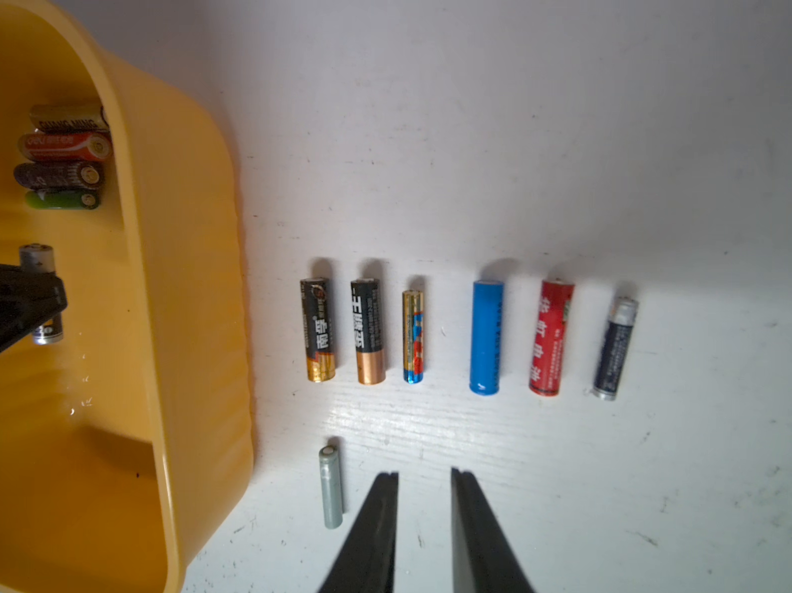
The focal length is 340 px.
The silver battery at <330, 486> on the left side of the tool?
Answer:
Yes.
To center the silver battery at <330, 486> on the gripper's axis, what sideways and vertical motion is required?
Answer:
Left by 0.049 meters; down by 0.080 meters.
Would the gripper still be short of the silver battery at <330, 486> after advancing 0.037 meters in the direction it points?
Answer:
Yes.
